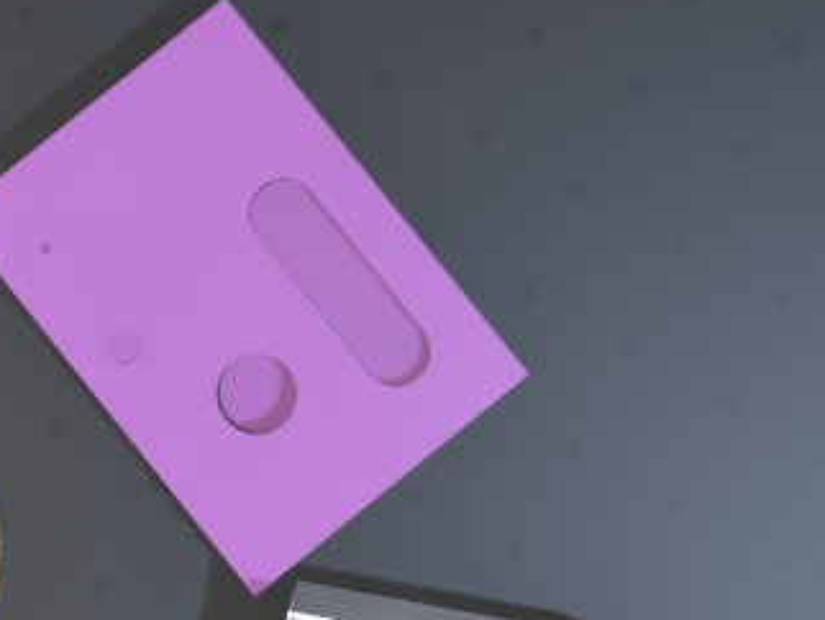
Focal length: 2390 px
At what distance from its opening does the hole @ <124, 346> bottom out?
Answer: 3 mm.
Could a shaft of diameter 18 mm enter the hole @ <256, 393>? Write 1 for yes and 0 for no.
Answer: 1
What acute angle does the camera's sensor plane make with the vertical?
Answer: 89 deg.
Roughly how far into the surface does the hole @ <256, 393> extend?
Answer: 22 mm.
